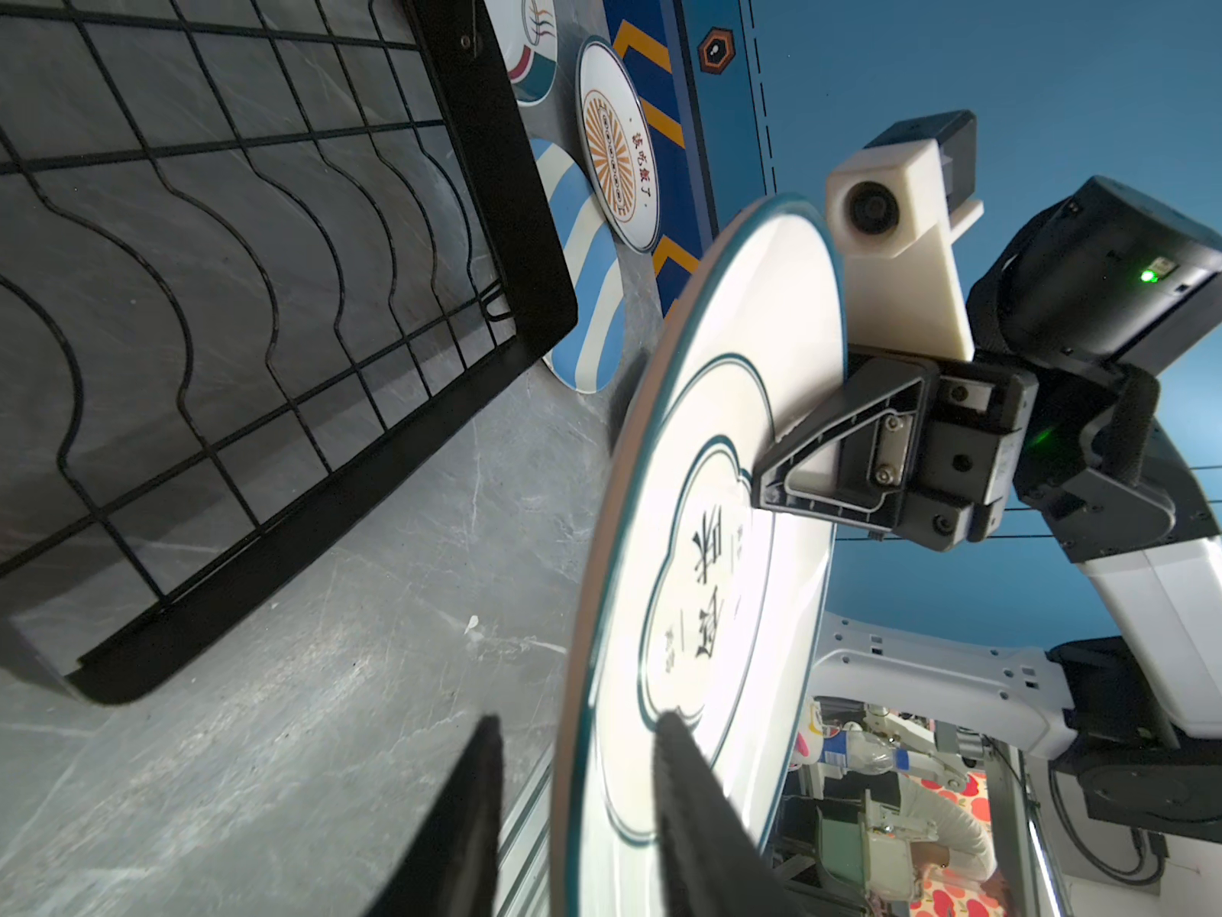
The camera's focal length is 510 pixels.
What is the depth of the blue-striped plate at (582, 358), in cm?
44.7
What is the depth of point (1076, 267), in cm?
20.9
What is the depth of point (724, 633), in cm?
17.3
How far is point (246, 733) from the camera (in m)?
0.208
